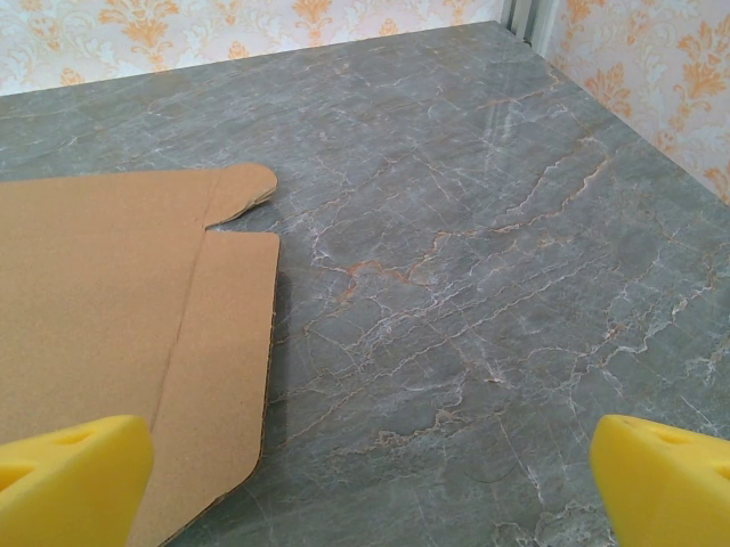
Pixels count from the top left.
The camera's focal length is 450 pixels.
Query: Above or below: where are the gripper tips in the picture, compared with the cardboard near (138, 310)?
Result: In the picture, the gripper tips are below the cardboard near (138, 310).
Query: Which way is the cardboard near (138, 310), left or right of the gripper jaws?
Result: Left, no doubt.
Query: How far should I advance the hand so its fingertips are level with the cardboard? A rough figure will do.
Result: Around 0.11 m to go.
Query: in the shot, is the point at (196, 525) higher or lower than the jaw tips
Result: In the shot, the point at (196, 525) appears lower than the jaw tips.
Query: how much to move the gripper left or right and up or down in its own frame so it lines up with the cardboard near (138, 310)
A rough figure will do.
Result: It's 0.11 m to the left and 0.04 m down in the gripper's frame.
